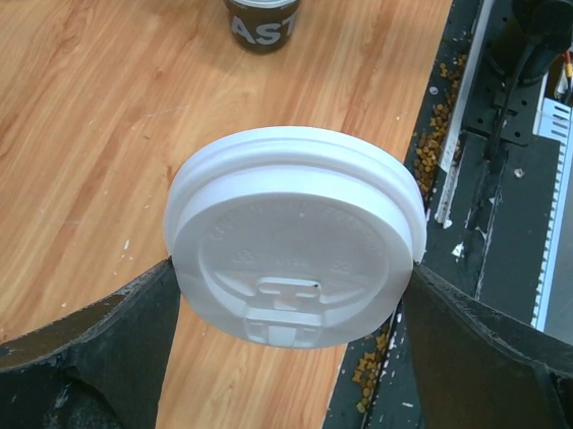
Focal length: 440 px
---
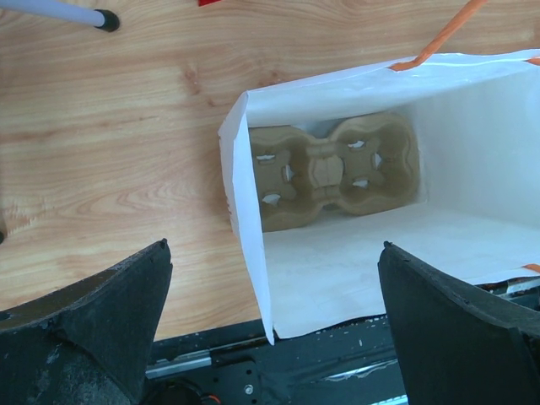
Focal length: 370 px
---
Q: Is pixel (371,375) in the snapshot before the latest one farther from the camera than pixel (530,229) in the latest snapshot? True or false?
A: true
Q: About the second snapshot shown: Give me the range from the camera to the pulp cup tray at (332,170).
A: 41.3 cm
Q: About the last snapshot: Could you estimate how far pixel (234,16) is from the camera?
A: 39.7 cm
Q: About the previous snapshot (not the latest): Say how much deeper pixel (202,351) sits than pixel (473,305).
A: 26.2 cm
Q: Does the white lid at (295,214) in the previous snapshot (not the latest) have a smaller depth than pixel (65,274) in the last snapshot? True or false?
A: true
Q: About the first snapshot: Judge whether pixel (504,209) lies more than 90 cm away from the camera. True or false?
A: false
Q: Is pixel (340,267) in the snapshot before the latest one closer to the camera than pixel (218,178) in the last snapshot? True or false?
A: true
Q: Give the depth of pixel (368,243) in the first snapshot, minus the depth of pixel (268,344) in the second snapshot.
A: -32.2 cm
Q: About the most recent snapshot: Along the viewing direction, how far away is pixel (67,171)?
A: 38.8 cm
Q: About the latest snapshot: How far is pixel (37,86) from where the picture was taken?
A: 37.4 cm
